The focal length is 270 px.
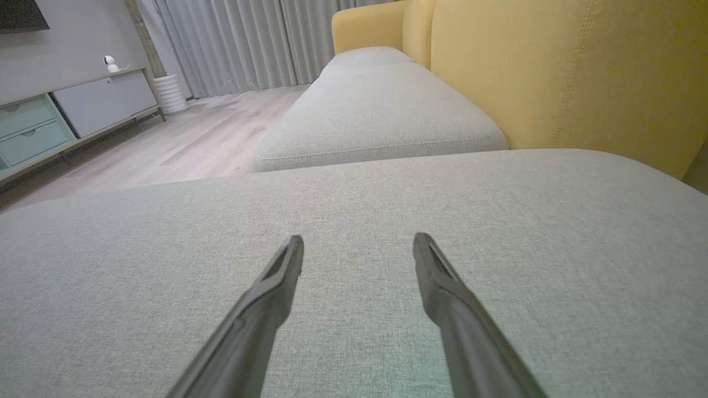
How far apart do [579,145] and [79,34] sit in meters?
3.410

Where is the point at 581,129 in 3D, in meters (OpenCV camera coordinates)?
(0.378, -0.154, 0.442)

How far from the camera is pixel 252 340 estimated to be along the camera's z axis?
6.7cm

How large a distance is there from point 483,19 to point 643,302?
29.93 inches

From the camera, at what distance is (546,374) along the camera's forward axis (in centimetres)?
13.9

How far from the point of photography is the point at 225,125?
85.24 inches

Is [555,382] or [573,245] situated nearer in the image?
[555,382]

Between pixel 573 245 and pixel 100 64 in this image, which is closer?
pixel 573 245

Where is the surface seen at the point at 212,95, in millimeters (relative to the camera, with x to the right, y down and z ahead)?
(-1838, -1633, 3479)

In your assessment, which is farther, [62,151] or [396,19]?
[396,19]

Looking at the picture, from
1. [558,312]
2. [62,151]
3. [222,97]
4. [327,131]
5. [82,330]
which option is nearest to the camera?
[558,312]

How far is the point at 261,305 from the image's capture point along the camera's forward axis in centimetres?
7.5

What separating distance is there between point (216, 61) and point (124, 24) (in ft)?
3.080

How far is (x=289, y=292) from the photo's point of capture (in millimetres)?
86

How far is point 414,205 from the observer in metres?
0.269

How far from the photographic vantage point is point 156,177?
1.442 meters

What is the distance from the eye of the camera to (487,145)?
20.87 inches

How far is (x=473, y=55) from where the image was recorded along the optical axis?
0.745 m

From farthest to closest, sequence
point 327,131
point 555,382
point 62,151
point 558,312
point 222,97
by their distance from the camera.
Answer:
point 222,97 > point 62,151 > point 327,131 > point 558,312 > point 555,382

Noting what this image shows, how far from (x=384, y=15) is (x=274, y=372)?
8.986ft

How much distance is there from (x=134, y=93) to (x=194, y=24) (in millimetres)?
1417

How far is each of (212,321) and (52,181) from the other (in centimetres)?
238.3

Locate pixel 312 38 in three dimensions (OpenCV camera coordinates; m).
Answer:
(-0.485, -2.103, 3.098)
